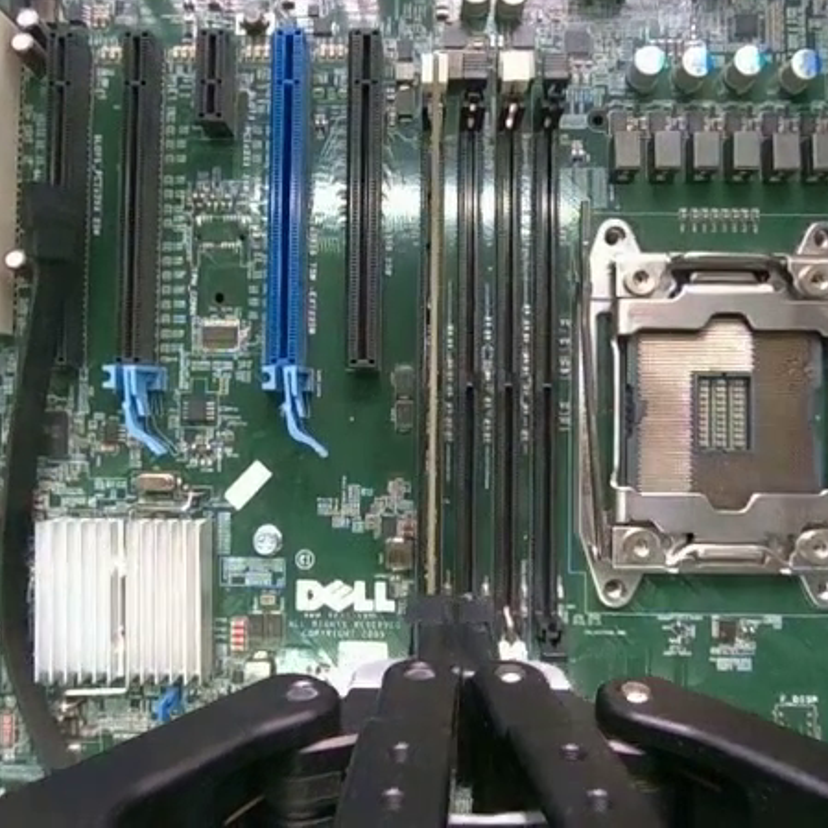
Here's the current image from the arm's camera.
To bring the motherboard seen at (469, 292) to the silver heatsink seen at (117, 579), is the motion to the right or to the left in the image? Answer: left
Toward which side of the frame must the CPU socket be moved to get to the motherboard seen at (469, 292)? Say left or right. Answer: left
From the CPU socket, which vertical direction in the image leads to the silver heatsink? Say up or down. Answer: down
From what you can see on screen, is the silver heatsink up or down from the motherboard seen at (469, 292)? Answer: down
Fingers open to 0.96 inches. Is the silver heatsink narrow enough for them? True or false? Answer: false
